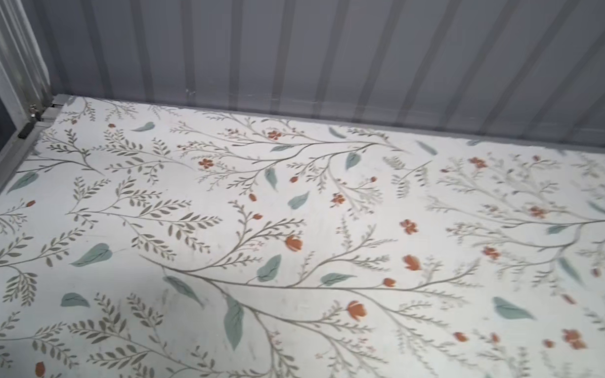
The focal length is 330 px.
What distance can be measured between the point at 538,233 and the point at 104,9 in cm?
50.9

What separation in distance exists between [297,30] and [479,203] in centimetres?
26.3

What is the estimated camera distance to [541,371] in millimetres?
274

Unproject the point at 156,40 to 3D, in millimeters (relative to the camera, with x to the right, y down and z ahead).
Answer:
(-177, -166, 387)

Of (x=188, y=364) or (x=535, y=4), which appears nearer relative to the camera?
(x=188, y=364)

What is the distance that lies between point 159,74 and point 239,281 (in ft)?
0.95

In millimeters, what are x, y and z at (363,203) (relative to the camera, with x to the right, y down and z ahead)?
(58, 15, 356)

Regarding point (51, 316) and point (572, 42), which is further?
point (572, 42)

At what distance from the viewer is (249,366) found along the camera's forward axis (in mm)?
225

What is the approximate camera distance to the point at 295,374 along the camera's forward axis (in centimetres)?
23.0

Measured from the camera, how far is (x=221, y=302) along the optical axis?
25.1 centimetres

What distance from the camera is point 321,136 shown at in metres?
0.42

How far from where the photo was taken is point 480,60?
44.5cm

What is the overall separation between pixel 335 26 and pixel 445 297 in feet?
0.94

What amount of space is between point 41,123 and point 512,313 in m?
0.52

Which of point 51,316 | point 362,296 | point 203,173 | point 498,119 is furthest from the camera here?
point 498,119

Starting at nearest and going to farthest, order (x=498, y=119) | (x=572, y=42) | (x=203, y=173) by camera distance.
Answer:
(x=203, y=173), (x=572, y=42), (x=498, y=119)

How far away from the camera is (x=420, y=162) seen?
41.6 cm

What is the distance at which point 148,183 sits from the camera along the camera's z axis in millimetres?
316

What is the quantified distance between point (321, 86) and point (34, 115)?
0.38 metres

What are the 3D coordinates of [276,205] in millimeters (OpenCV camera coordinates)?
(-28, 16, 330)

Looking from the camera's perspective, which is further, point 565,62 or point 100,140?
point 565,62

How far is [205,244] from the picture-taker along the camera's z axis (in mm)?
284
